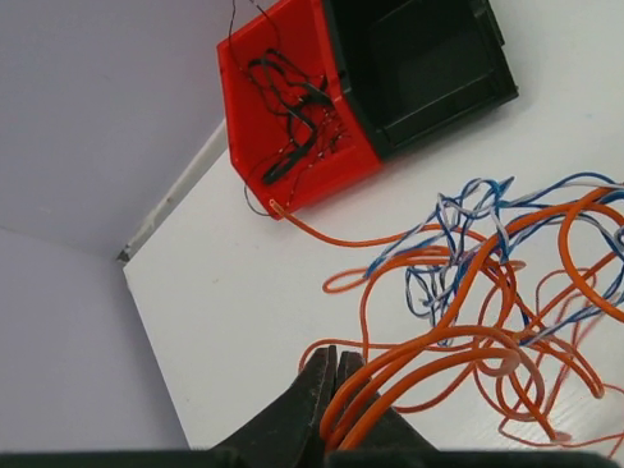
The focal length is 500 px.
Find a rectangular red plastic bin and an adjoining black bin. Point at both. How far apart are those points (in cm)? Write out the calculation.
Rectangular red plastic bin: at (257, 136), depth ≈ 47.0 cm
Adjoining black bin: at (420, 53), depth ≈ 45.5 cm
Gap across the image ≈ 16.7 cm
Depth gap = 47.0 - 45.5 = 1.5 cm
Straight-line distance = √(gap across the image² + depth gap²) = √(16.7² + 1.5²) = 16.8 cm
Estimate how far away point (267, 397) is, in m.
0.47
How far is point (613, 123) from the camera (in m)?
0.36
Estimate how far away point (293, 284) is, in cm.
48.4
